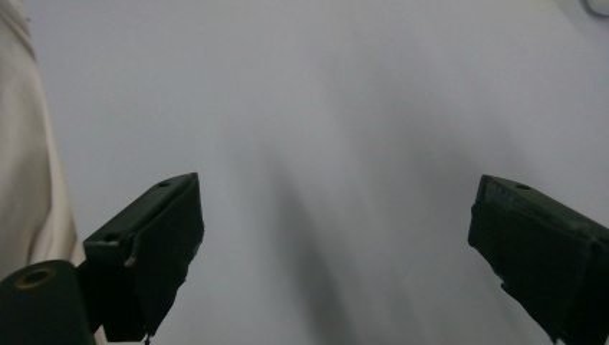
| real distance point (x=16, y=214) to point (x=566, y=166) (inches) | 12.7 |
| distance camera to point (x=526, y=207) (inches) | 2.8 |
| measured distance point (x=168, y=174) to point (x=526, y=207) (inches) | 6.2 |
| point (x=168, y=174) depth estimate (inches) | 6.6 |
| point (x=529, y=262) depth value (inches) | 2.7 |
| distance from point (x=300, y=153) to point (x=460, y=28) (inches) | 4.4 |
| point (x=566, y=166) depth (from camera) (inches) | 5.9 |
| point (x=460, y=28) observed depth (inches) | 6.7 |
